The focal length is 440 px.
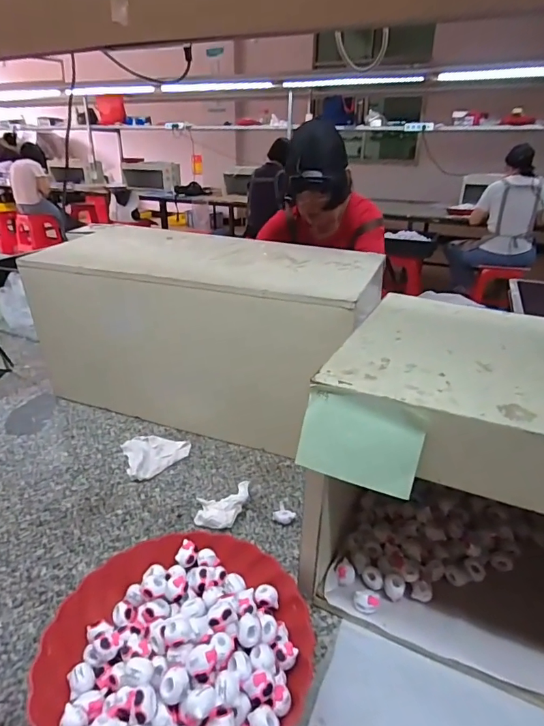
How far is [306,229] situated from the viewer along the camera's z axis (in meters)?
1.379

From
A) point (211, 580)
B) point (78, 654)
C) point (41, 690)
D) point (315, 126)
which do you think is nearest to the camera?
point (41, 690)

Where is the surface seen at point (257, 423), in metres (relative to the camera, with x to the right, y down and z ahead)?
(-0.026, 0.108, 0.789)

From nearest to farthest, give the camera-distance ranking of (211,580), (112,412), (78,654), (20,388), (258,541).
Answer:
(78,654) → (211,580) → (258,541) → (112,412) → (20,388)

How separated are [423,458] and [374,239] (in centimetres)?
103.3

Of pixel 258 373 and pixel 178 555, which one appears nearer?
pixel 178 555

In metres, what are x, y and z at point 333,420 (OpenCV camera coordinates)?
(0.052, 0.049, 0.374)

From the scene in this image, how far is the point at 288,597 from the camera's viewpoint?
18.40 inches

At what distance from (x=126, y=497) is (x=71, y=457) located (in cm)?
15.6

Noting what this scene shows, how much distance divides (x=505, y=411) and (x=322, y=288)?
0.345 metres

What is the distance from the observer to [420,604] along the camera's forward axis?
485 mm

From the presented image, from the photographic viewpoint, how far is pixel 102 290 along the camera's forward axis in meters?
0.810

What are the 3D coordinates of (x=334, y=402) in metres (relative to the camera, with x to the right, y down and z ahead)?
(0.053, 0.033, 0.372)

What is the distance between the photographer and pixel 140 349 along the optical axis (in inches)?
32.75

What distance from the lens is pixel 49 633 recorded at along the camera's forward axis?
1.373 ft

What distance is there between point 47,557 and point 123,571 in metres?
0.131

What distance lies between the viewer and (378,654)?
45.0 cm

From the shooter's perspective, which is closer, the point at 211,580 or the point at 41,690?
the point at 41,690

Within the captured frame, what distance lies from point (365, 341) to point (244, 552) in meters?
0.278

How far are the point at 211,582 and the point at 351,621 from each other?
0.157 m

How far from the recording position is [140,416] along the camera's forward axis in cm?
85.2

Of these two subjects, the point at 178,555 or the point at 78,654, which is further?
the point at 178,555

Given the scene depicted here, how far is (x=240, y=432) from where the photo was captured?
80.0cm
